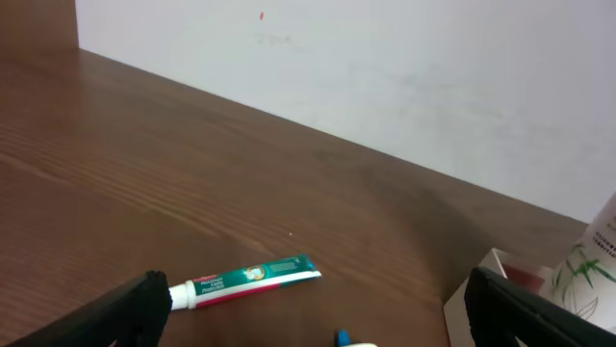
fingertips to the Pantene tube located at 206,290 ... 82 mm left / 120 mm down / 111 mm forward.
